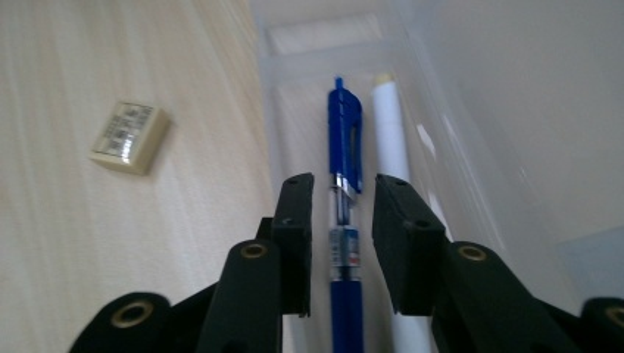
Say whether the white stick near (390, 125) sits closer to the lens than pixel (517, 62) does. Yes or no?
Yes
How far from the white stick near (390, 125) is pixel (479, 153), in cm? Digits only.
4.5
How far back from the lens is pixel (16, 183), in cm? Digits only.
15.1
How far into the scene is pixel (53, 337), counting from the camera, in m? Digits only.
0.124
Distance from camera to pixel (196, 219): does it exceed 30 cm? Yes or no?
No
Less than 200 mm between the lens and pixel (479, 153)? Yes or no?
Yes
